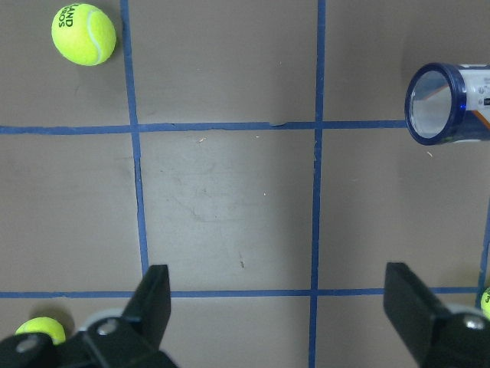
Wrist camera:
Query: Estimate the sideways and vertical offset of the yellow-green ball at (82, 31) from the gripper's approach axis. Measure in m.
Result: left by 0.201m, up by 0.152m
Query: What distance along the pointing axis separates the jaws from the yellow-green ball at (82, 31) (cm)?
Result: 26.0cm
